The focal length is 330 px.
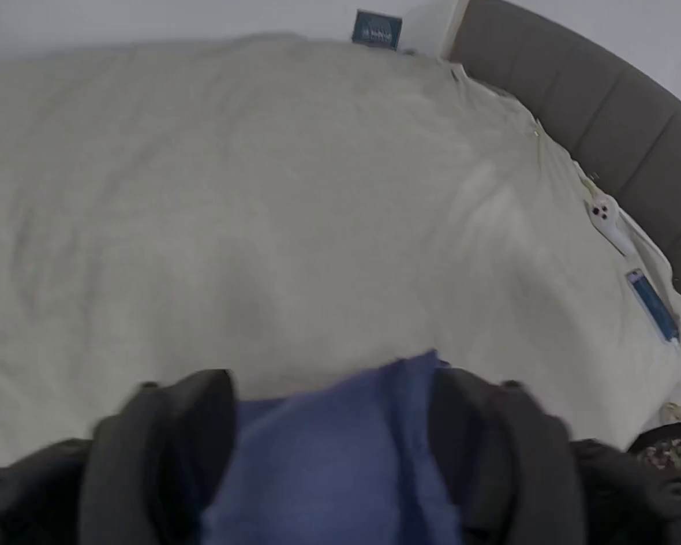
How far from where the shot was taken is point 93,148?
1.154 ft

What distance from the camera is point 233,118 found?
0.459m

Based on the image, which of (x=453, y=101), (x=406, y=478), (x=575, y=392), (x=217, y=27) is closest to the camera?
(x=406, y=478)

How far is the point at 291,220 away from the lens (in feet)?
1.187

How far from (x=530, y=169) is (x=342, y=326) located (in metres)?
0.516

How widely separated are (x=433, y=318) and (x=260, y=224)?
0.688 feet

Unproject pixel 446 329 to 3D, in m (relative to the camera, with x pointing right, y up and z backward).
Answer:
(0.108, -0.061, -0.325)

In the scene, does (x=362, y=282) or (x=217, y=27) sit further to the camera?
(x=217, y=27)

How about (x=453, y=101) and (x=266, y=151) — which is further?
(x=453, y=101)

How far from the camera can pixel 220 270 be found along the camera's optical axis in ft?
0.999

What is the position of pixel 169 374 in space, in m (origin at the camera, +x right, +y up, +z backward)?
(-0.138, -0.087, -0.239)

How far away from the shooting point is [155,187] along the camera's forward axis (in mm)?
340

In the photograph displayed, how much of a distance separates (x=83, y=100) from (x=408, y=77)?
2.476ft

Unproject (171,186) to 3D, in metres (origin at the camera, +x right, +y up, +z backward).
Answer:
(-0.203, 0.099, -0.348)

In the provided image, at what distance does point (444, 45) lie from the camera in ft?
3.345

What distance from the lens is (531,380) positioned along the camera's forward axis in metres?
0.308

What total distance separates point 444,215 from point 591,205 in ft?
1.236

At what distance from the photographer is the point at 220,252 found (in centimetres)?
31.6

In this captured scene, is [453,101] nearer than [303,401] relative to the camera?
No

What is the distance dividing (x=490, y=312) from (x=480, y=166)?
0.298m

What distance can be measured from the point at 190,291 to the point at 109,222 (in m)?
0.133

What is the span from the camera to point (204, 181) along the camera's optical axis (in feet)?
1.194

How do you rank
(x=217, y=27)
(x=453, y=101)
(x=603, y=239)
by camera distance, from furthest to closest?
(x=217, y=27)
(x=453, y=101)
(x=603, y=239)
